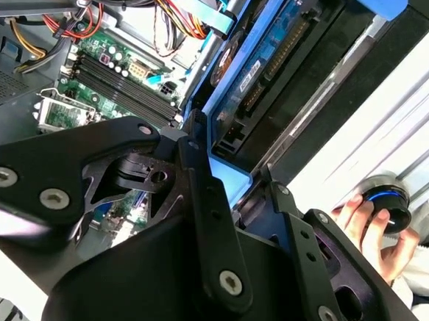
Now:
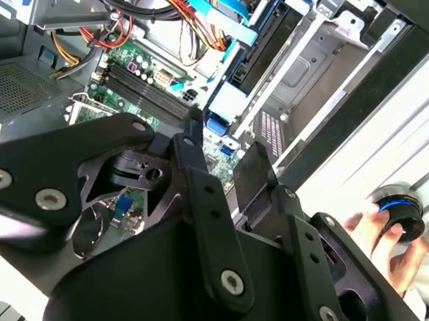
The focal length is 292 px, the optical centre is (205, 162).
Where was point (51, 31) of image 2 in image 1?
[10, 20]
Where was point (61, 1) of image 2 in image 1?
out of view
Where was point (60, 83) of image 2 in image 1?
[26, 78]
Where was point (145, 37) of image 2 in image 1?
[117, 25]
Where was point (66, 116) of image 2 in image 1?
[35, 114]
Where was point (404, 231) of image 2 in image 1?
[391, 221]
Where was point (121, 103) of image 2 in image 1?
[95, 98]
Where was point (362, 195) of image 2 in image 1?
[349, 186]
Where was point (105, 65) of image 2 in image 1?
[75, 57]
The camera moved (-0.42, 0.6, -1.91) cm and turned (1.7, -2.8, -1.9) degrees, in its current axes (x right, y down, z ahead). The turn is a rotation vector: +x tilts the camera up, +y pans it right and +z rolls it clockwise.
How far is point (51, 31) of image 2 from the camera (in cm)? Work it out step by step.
In image 1: (10, 20)
Lens distortion: small
Without the rotation = (10, 20) rotated by (-1.7, 2.8, 1.9) degrees = (37, 29)
Parallax in x = 37 - 51 = -14 px
Pixels from centre = 37 - 205 = -168 px
Depth = (focal length * move right - pixels from centre * move ahead) / parallax = (292 * (-0.42) - (-168) * (-1.91)) / (-14) = (-122.64 - 320.88) / (-14) = -443.52 / (-14) = 31.7 cm
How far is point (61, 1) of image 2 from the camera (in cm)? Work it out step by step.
In image 1: out of view, so can't triangulate
Estimated depth: about 24.7 cm
